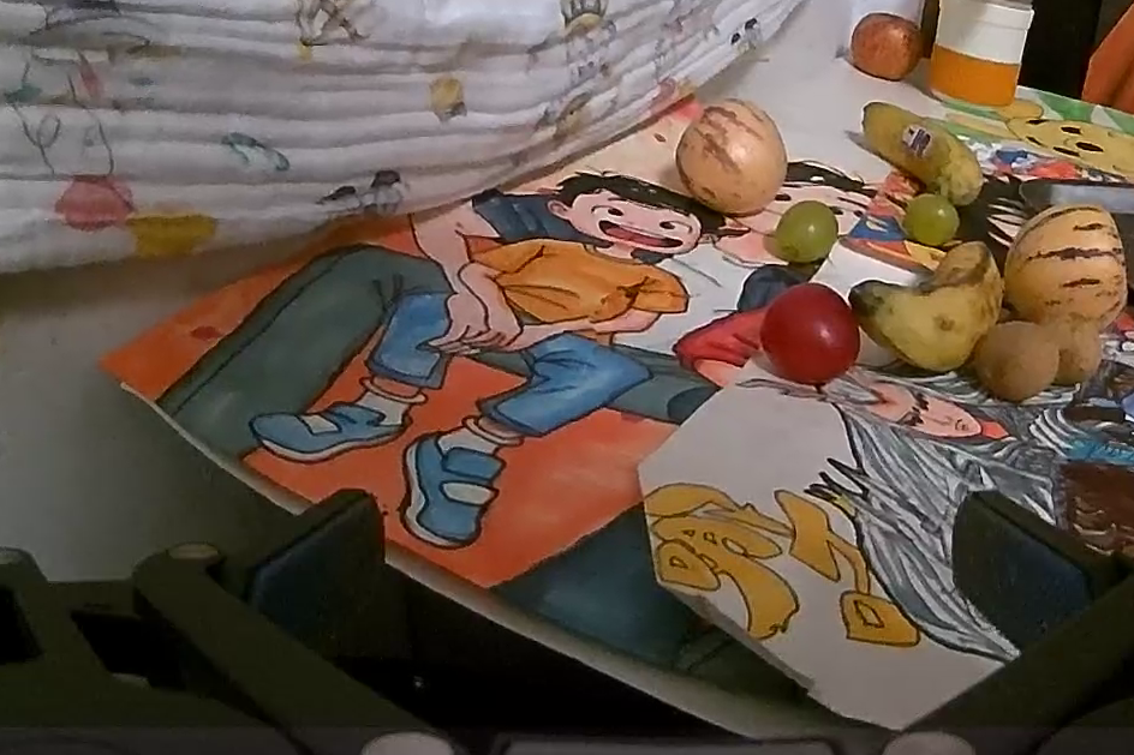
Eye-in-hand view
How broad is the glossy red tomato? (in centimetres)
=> 3.0 centimeters
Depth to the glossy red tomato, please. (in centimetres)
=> 27.2 centimeters
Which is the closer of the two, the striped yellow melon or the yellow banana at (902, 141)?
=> the striped yellow melon
